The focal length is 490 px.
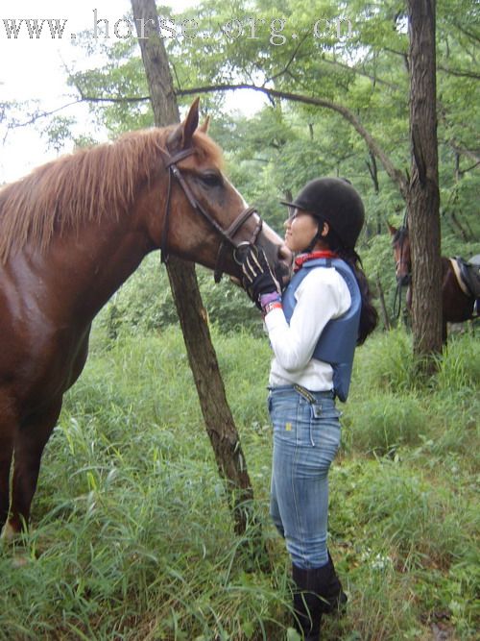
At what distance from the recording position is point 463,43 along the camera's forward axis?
7.79 m

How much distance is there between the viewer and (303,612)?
196 centimetres

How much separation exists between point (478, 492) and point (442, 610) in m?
1.13

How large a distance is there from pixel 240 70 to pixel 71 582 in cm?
549

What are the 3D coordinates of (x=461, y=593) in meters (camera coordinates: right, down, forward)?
(1.08, 1.33, 2.38)

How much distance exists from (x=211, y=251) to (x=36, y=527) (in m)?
1.85

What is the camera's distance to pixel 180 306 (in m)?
2.41

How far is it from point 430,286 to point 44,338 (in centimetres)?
464

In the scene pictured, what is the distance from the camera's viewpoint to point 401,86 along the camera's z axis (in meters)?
8.52

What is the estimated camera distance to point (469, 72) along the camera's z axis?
25.4 ft

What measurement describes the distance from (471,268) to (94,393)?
5.28m

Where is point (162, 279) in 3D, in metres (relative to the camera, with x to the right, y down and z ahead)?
(-1.63, -0.87, 10.24)

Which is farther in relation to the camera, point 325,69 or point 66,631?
point 325,69

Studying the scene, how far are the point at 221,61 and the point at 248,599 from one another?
542 centimetres

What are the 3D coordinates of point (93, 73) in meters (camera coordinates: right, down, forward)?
(-1.46, -2.47, 4.86)

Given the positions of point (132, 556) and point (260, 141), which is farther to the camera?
point (260, 141)

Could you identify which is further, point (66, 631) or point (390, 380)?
point (390, 380)

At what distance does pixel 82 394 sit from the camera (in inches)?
162

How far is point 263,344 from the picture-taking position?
21.2 feet

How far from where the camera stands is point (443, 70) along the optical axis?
825 centimetres

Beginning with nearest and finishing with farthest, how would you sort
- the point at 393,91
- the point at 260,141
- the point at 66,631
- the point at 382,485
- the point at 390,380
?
the point at 66,631 → the point at 382,485 → the point at 390,380 → the point at 393,91 → the point at 260,141

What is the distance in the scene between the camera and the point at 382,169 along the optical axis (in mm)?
13945

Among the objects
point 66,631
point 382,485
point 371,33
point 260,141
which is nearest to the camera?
point 66,631
